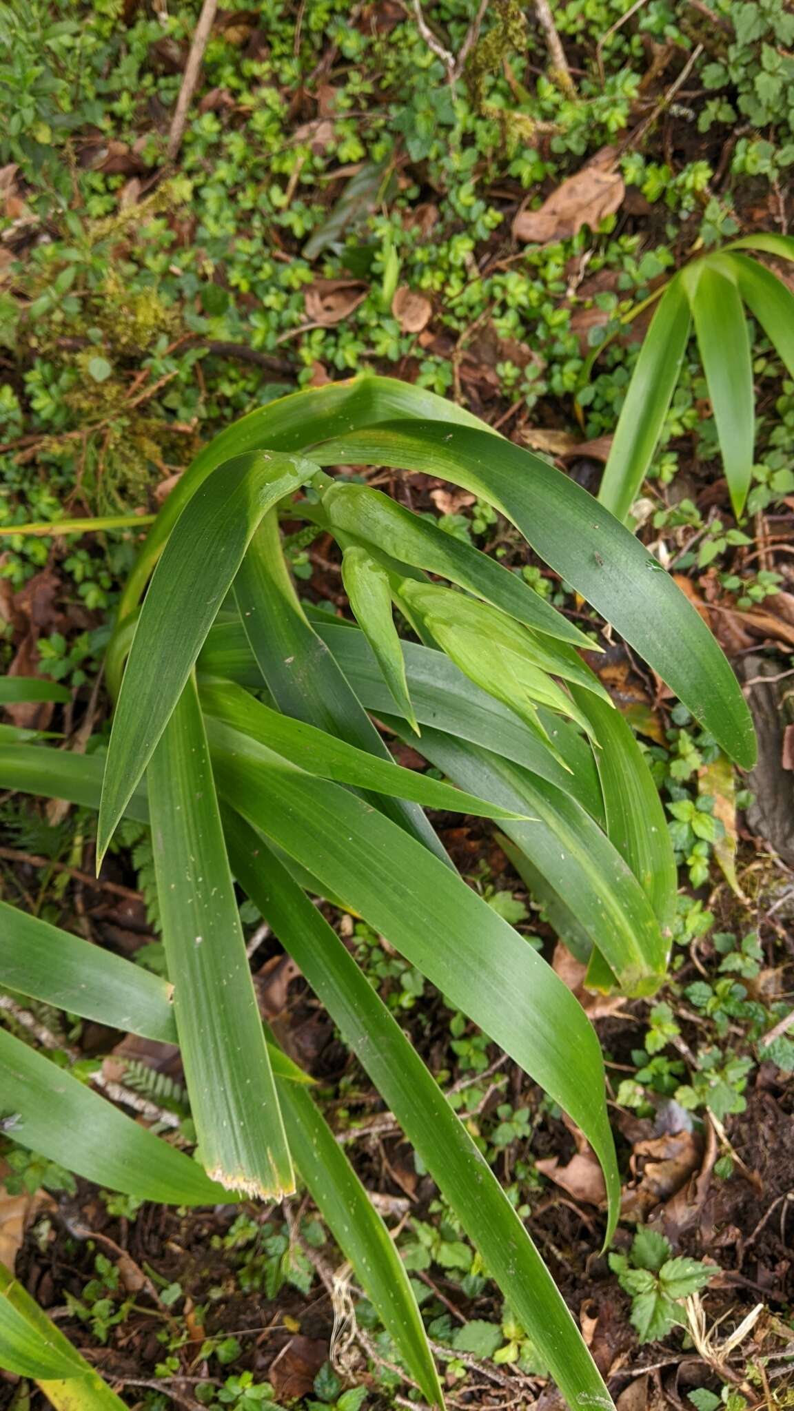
how long is the fallen dry leaf near (x=725, y=814)
Roughly is fine. -> 0.09 m
Let's figure out how wide the brown debris near (x=574, y=203) is. Roughly is fine. -> 0.04 m
0.07 m wide hole, the long green leaf near (x=212, y=968) pass or not
Reply YES or NO. -> YES
What depth does the camera see the leaf blade near (x=430, y=924) at? Roughly is fine. -> 0.41 m
The fallen dry leaf near (x=725, y=814) or the long green leaf near (x=212, y=968), farther from camera? -> the fallen dry leaf
